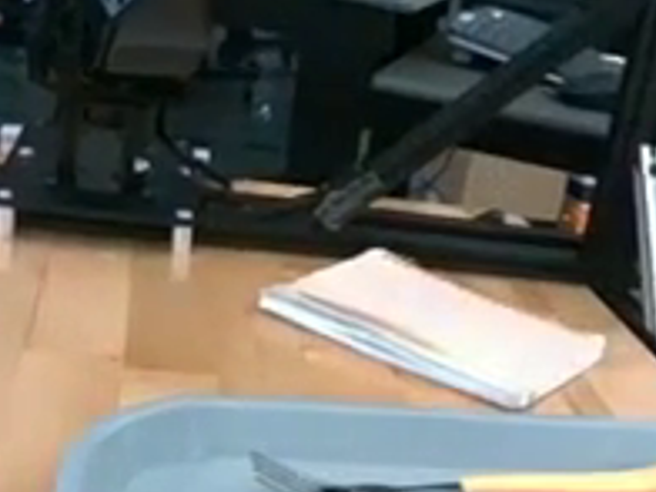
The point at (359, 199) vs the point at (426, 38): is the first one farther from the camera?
No.
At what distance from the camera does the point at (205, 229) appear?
That's 31.4 in.
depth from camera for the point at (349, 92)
The point at (349, 92) sits about 49.4 in away.
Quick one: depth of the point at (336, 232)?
Approximately 32.4 in.
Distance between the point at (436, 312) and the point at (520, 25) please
~33.2 in
